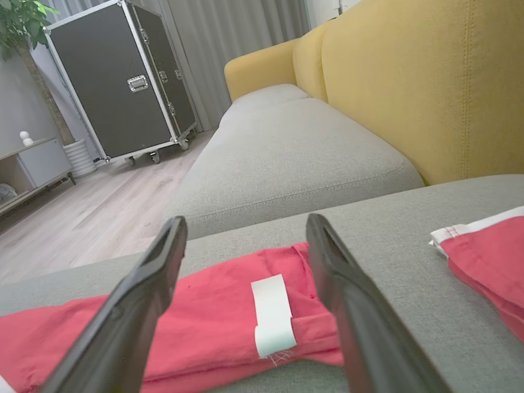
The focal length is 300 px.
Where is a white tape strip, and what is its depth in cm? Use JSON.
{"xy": [275, 338], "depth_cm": 19.2}
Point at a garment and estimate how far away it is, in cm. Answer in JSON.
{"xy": [3, 351], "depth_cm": 26.4}
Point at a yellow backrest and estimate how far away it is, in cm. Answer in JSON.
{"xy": [475, 56], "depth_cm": 42.3}
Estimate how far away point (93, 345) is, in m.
0.061
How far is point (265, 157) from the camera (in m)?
0.716
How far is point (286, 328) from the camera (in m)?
0.195
